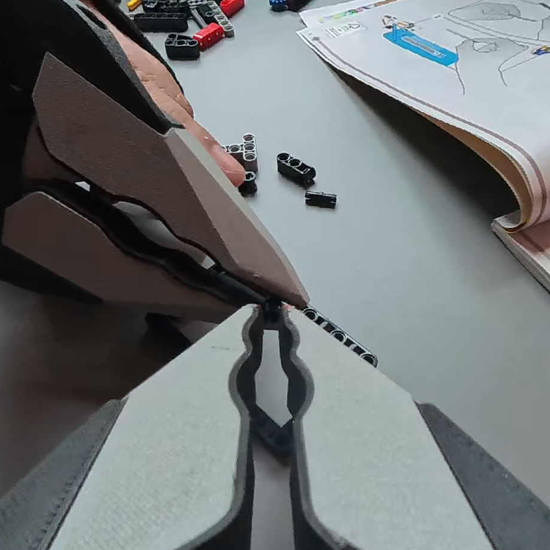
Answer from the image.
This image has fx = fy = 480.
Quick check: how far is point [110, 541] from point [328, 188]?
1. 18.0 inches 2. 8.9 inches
2
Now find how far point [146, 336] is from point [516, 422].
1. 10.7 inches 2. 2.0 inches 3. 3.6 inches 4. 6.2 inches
4
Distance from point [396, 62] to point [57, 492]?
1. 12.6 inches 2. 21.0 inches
1
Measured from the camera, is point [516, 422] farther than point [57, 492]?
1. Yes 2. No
1
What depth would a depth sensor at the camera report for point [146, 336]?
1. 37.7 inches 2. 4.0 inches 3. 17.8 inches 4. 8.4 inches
4
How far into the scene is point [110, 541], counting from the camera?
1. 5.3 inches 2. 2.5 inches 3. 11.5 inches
2
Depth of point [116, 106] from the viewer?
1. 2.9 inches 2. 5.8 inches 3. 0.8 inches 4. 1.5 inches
2
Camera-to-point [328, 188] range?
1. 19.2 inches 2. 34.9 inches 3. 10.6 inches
3
